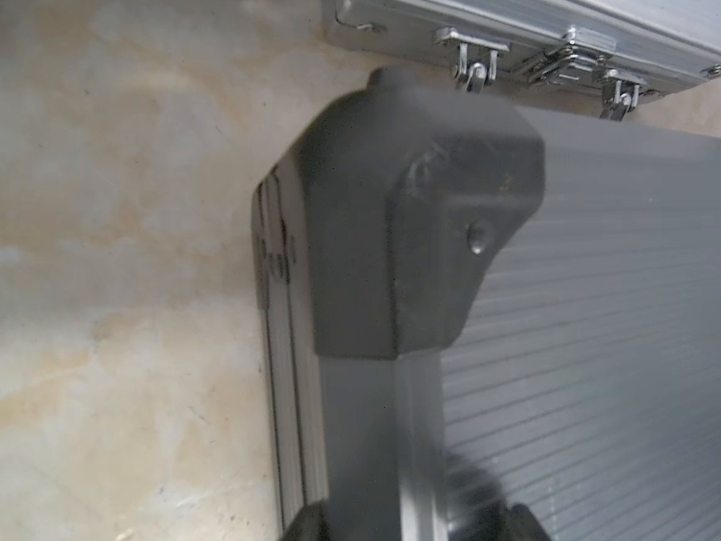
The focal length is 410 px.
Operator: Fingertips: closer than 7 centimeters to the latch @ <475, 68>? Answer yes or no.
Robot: no
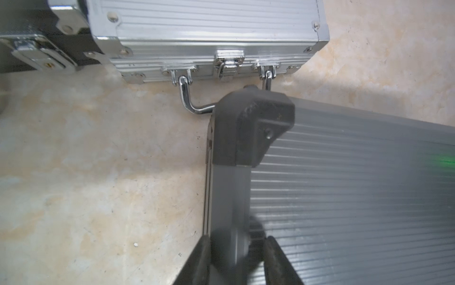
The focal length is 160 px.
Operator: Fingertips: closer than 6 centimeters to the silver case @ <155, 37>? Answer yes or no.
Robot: no
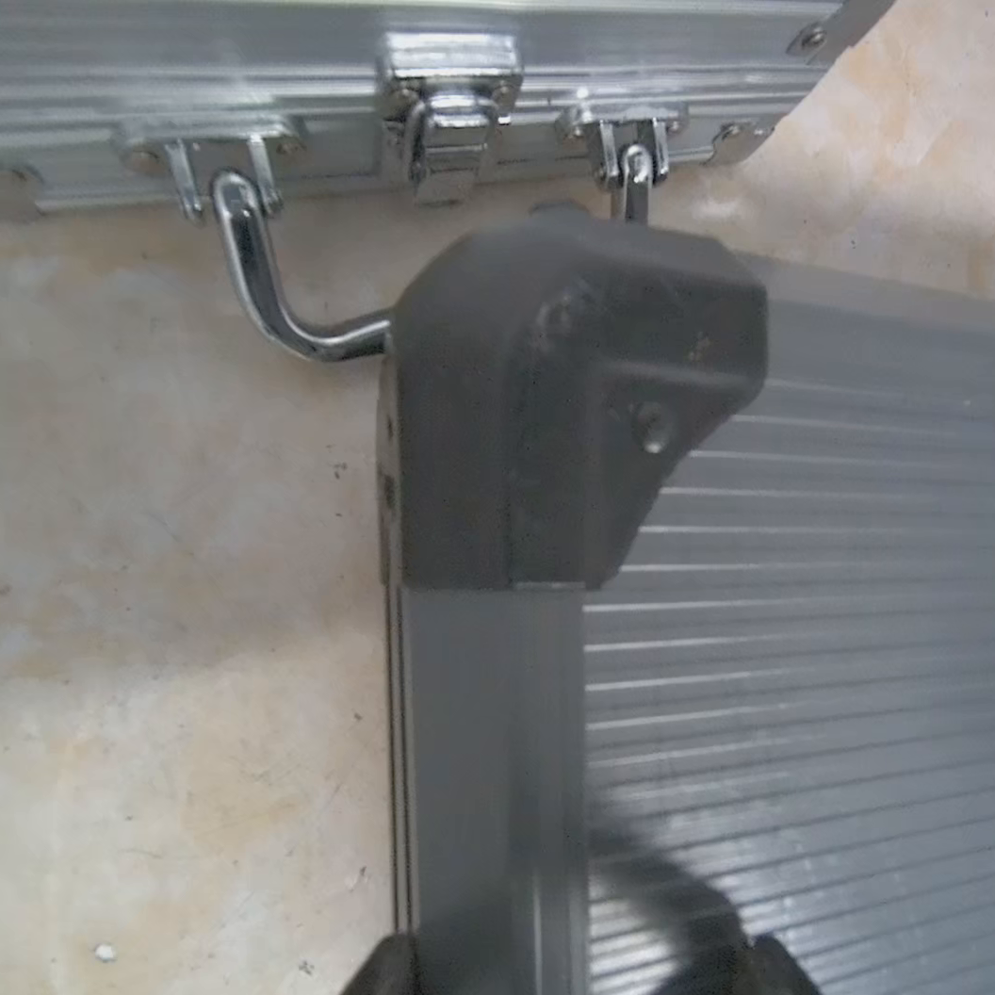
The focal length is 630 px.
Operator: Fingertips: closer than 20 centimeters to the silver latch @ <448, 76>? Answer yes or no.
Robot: yes
